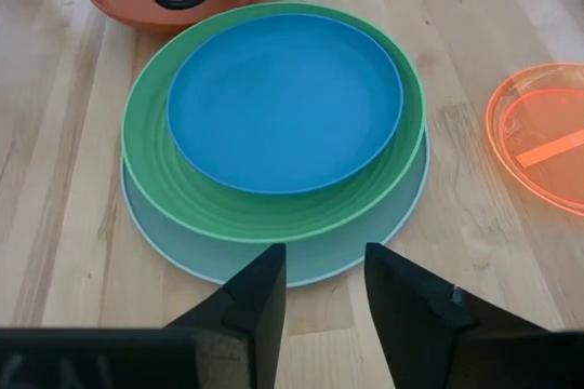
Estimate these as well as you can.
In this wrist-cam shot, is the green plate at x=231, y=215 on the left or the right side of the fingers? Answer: left
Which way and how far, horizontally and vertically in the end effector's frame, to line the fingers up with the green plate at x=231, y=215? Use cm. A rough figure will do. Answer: 6 to the left; 5 down
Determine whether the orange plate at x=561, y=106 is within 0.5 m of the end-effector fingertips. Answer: Yes.
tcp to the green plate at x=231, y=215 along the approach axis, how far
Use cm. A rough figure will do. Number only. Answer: 15
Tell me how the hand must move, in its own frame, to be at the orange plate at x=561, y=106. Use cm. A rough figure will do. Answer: 23 to the right; 2 up; 22 forward
